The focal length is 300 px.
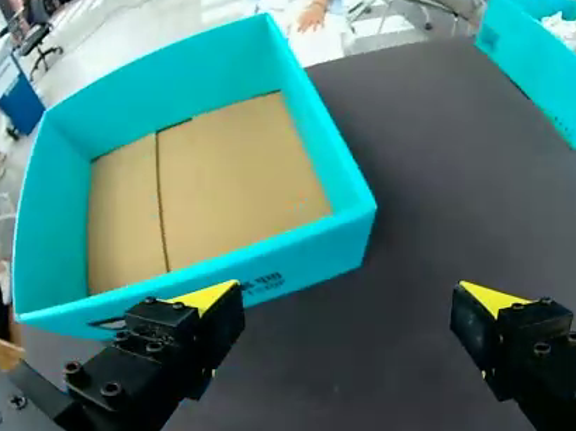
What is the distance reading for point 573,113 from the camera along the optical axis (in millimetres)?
281

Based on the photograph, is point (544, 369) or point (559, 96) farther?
point (559, 96)

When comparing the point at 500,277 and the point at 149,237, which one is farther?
the point at 149,237

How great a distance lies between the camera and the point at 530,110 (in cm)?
35.8

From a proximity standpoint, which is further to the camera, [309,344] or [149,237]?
[149,237]

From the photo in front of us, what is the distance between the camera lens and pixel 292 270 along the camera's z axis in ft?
0.79

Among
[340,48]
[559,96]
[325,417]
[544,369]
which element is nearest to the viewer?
[544,369]

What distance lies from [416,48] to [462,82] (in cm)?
11.6

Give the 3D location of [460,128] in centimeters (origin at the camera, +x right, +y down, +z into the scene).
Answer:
(24.7, -12.3, 36.5)

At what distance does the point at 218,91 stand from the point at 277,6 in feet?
2.70

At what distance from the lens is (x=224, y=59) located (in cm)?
35.6

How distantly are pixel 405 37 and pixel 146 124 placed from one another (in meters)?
1.88

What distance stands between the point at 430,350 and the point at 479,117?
13.62 inches

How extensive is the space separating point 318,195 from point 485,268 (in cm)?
21.7

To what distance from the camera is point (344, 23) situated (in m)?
0.96

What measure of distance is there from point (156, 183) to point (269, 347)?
260mm

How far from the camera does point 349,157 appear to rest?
0.672 feet

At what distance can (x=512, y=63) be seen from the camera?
0.37 m

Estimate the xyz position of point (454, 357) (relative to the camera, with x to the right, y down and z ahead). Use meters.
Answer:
(0.164, 0.158, 0.253)

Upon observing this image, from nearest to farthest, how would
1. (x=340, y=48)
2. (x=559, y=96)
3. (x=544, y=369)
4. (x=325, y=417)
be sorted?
(x=544, y=369) < (x=325, y=417) < (x=559, y=96) < (x=340, y=48)

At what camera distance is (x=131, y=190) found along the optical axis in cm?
39.4

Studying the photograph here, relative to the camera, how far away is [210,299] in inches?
3.95

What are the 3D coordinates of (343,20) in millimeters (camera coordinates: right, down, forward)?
(187, -753, 959)
